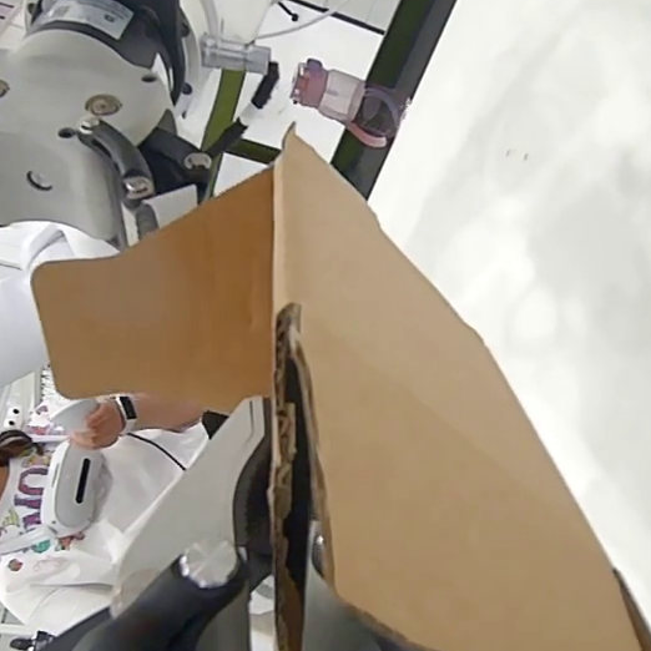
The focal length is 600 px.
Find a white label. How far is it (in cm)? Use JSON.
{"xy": [89, 10], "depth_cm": 20.9}
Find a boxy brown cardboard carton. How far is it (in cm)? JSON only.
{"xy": [460, 541], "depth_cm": 8.0}
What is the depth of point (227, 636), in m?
0.08
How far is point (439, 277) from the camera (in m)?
0.45
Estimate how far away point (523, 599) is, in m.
0.08
